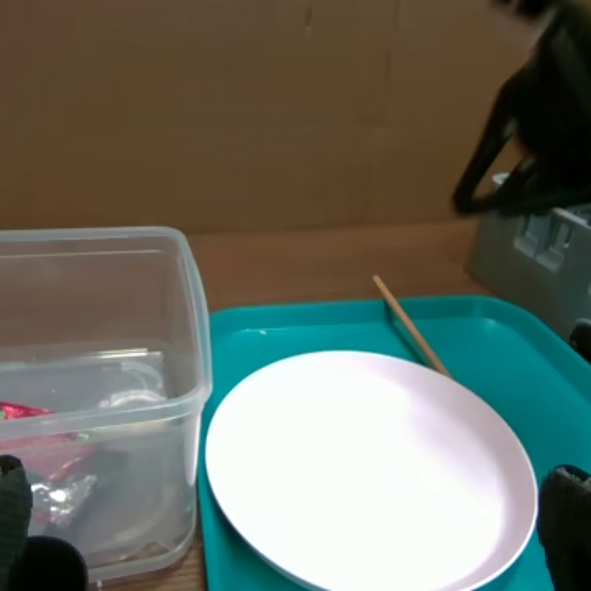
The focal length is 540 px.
What's the along-axis gap between the gripper tips and the tray seen at <578, 426>? Reply in plain English.
In the pointing direction, the distance still to close between the jaws and the tray seen at <578, 426> is 0.220 m.

sideways move needed to align with the tray seen at <578, 426>? Reply in plain English.
The left/right displacement of the tray seen at <578, 426> relative to the tool tip is 0.202 m right.

